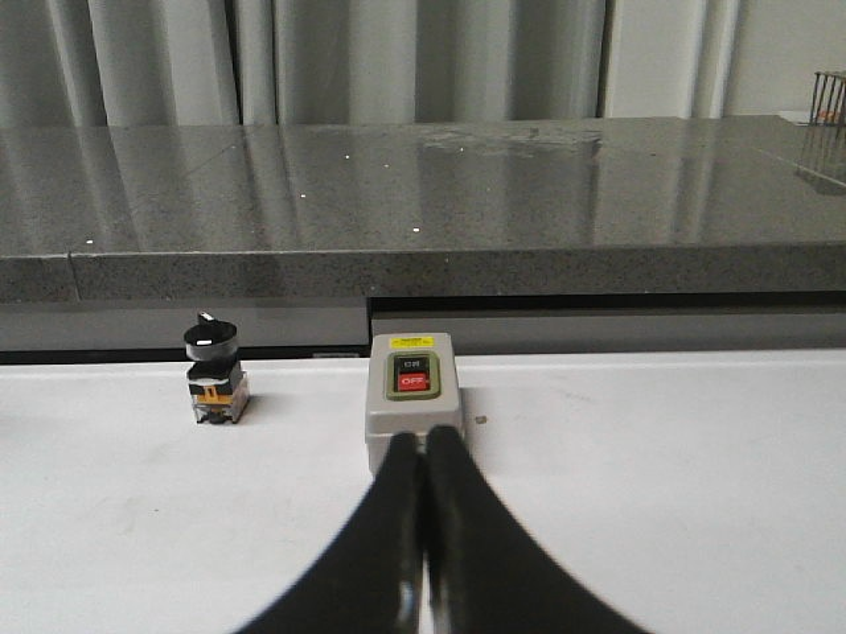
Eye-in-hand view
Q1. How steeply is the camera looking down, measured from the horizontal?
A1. 25°

